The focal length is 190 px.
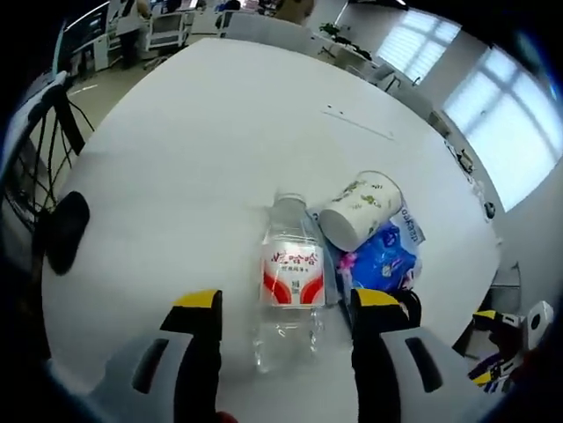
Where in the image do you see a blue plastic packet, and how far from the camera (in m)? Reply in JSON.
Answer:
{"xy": [383, 259], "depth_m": 0.203}

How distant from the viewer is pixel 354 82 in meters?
0.663

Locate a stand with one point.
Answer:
(47,106)

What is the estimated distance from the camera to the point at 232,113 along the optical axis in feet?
0.882

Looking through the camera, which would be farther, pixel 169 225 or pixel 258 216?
pixel 258 216

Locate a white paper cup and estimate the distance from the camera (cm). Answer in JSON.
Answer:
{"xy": [358, 211], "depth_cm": 16.1}

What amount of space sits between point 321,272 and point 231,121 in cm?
25.0

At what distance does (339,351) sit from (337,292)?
73mm

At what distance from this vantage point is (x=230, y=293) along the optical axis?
15.1cm

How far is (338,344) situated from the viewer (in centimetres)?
15.5

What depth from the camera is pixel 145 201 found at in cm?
15.9

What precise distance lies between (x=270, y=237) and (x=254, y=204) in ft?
0.223

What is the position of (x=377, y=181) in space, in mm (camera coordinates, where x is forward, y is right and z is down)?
(178, 96, -31)

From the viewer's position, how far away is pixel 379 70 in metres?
1.719

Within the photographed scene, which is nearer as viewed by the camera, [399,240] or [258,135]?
[399,240]

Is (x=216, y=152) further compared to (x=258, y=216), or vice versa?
(x=216, y=152)

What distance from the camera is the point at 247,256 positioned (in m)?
0.173

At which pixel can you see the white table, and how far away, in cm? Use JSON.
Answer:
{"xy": [193, 151], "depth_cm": 21.0}

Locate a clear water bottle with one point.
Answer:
[291, 278]

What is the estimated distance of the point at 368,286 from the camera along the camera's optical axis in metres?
0.178

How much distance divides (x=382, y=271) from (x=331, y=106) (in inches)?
15.39

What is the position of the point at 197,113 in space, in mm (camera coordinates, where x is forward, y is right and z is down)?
(245, -144, -156)
